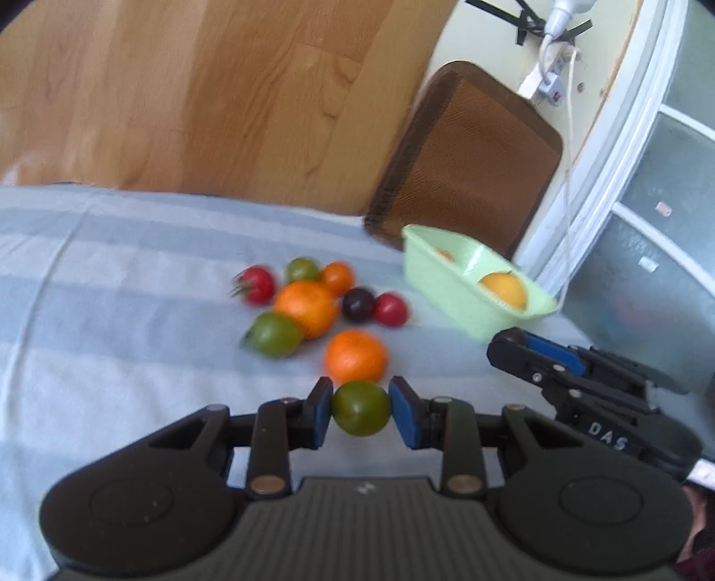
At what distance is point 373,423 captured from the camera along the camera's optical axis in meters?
0.136

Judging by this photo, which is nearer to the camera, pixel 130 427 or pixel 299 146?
pixel 130 427

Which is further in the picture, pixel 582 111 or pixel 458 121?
pixel 582 111

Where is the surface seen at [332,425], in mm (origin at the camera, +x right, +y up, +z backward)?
(-18, -65, -175)

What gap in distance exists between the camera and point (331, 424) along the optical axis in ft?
0.572

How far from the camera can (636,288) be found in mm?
505

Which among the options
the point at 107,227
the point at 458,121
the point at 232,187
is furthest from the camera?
the point at 458,121

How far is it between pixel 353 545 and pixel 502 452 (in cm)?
6.1

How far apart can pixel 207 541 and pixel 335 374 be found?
0.495ft

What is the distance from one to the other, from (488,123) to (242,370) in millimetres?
493

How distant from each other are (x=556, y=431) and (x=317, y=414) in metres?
0.075

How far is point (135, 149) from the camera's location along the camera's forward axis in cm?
30.0

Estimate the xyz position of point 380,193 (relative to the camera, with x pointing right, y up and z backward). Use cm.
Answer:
(2.2, 17.1, -48.0)

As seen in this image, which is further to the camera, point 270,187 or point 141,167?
point 270,187

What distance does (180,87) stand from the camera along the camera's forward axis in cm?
28.2

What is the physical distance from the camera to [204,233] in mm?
288

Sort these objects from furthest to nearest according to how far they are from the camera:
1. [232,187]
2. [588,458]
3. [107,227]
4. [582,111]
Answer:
[582,111] > [232,187] > [107,227] > [588,458]

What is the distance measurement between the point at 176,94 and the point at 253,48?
106mm

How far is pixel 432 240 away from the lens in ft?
1.336

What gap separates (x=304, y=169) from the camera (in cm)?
42.3

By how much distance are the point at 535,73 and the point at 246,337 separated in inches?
22.82

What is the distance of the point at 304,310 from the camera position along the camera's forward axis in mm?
208

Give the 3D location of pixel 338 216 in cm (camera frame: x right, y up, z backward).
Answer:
(-4.1, 13.7, -48.8)
